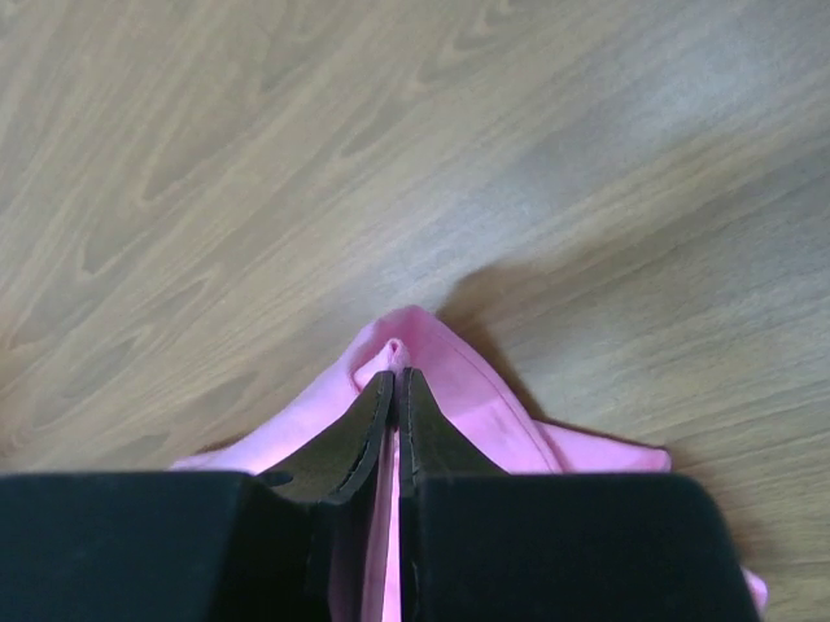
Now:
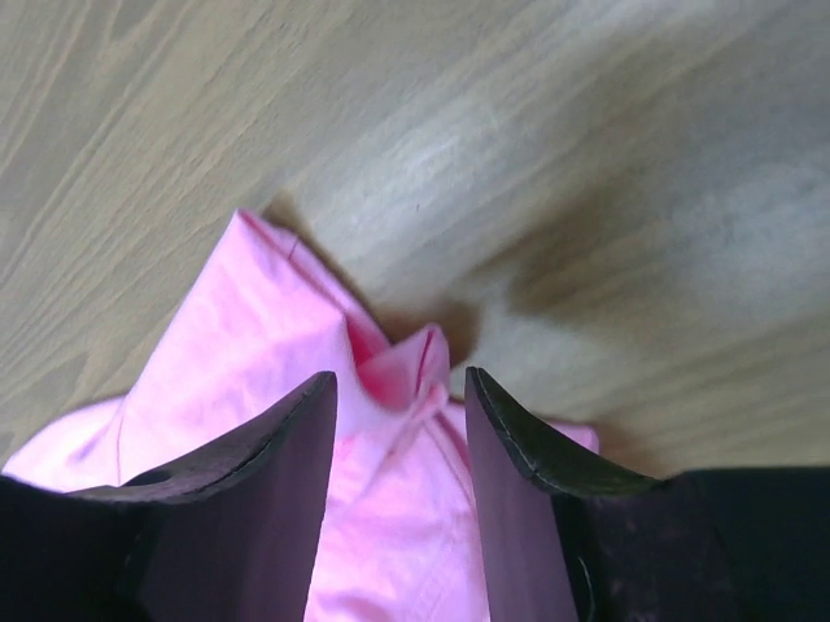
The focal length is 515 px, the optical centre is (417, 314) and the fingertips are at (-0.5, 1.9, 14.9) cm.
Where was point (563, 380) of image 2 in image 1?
[645, 412]
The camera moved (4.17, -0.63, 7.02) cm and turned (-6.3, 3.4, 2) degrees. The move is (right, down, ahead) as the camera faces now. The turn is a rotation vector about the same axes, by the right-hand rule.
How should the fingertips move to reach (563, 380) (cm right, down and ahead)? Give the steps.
Match in image 1: (645, 412)
Lens distortion: small
Corrected for the turn = (645, 412) rotated by (6.3, -3.4, -2) degrees = (609, 346)
Disparity in x = 609 - 563 = 46 px
Pixels from centre = 609 - 417 = 192 px
Depth = (focal length * move right - pixels from centre * move ahead) / disparity = (515 * 4.17 - 192 * 7.02) / 46 = (2147.55 - 1347.84) / 46 = 799.71 / 46 = 17.4 cm
Right of the camera = (x - centre x) * depth / focal length = (563 - 417) * 17.4 / 515 = 4.9 cm
Down from the camera = (y - centre y) * depth / focal length = (380 - 314) * 17.4 / 515 = 2.2 cm
From the fingertips = (right, down, depth) - fingertips = (4.9, 2.2, 17.4) - (-0.5, 1.9, 14.9) = (5.4, 0.3, 2.5) cm
Would closing now pinch that exact spot? no
